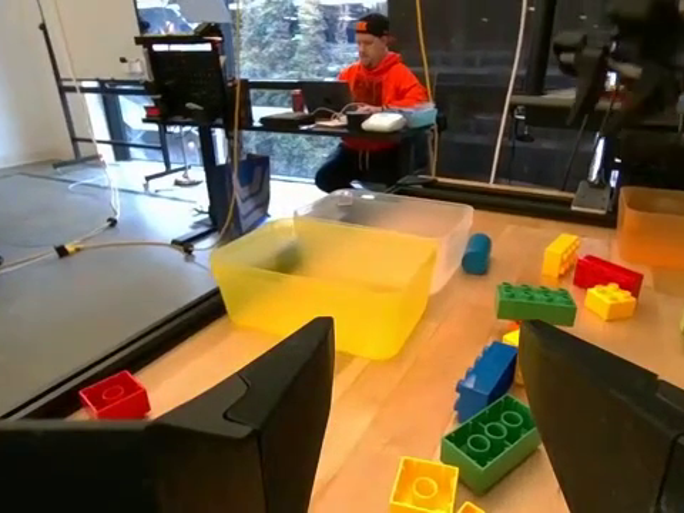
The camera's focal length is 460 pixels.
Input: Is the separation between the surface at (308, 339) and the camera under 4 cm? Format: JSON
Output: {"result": false}
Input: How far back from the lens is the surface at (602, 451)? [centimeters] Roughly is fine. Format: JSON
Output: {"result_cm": 7}
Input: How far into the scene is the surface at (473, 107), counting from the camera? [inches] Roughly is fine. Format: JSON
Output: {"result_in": 125}
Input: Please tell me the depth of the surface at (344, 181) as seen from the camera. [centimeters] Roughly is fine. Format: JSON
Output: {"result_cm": 303}
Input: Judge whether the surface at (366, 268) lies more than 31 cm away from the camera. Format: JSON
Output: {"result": true}
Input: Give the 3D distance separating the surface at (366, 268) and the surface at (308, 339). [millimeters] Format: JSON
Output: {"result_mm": 391}
